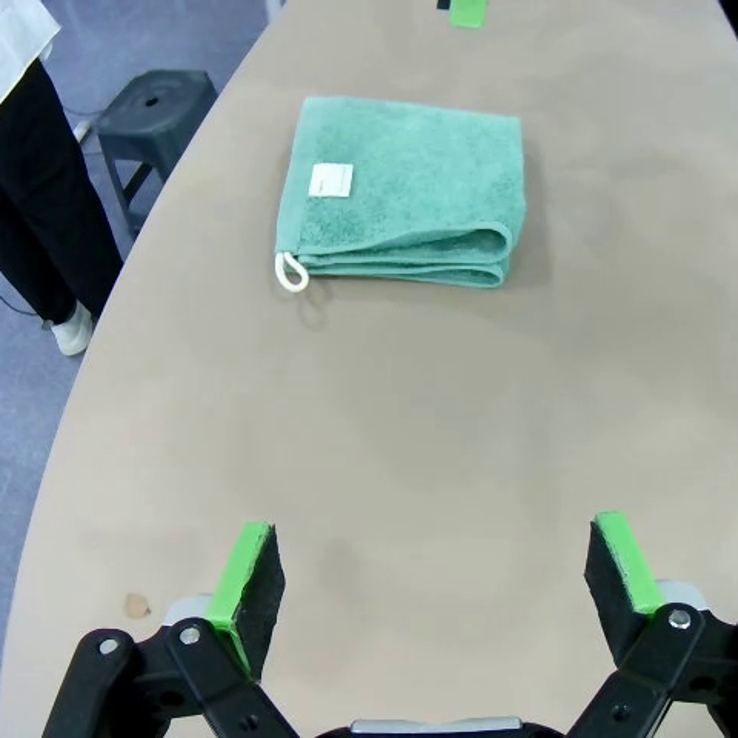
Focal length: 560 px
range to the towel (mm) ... 406
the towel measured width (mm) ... 183
